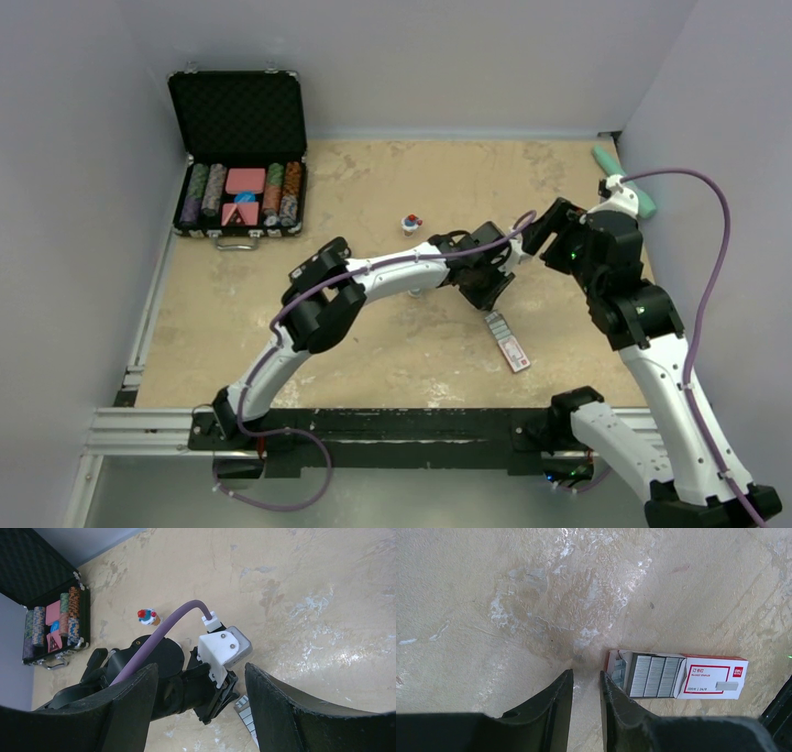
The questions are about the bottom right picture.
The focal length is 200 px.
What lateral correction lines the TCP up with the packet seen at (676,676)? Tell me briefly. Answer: Around 3.0 inches to the right.
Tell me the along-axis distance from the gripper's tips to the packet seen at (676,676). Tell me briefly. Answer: Around 0.4 inches to go.
